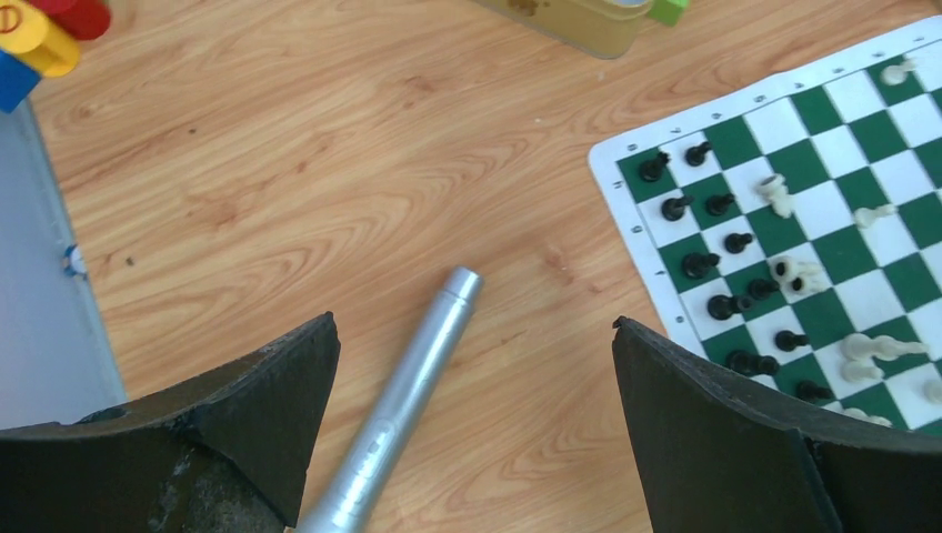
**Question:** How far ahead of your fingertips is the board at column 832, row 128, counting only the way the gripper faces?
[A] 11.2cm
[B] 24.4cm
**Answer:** B

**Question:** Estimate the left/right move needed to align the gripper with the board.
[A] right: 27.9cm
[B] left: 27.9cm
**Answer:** A

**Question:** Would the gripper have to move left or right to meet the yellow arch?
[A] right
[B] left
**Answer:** B

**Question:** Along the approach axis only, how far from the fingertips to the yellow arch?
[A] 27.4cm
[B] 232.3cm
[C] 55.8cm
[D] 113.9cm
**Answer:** A

